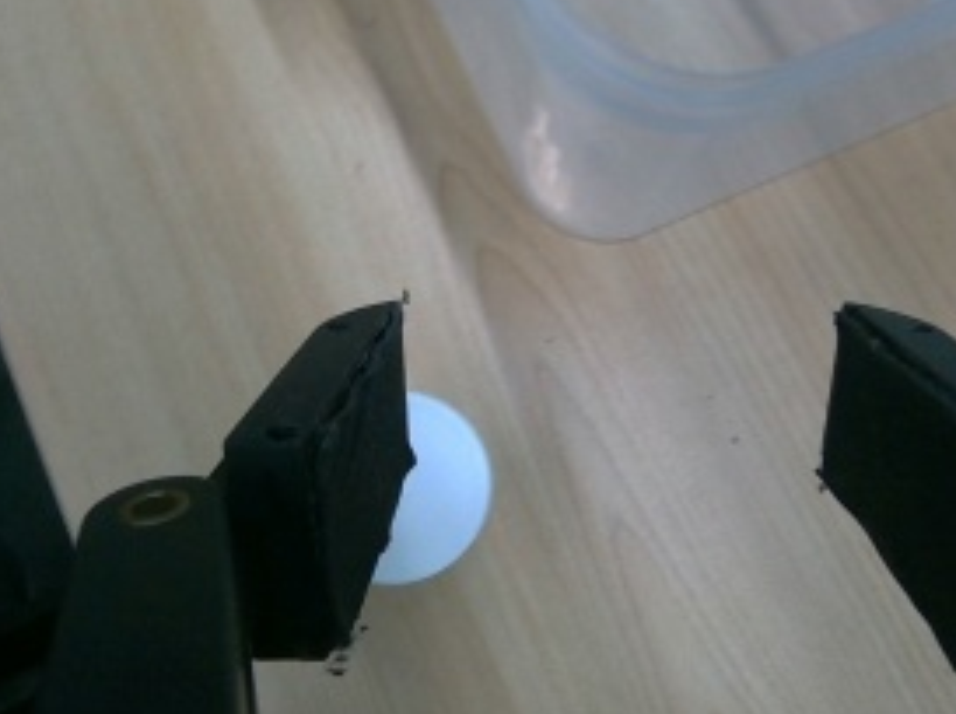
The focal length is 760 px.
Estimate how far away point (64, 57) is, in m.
0.228
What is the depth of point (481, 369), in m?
0.220
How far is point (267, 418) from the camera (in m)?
0.074
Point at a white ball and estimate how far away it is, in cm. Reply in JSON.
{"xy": [428, 488], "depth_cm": 16.1}
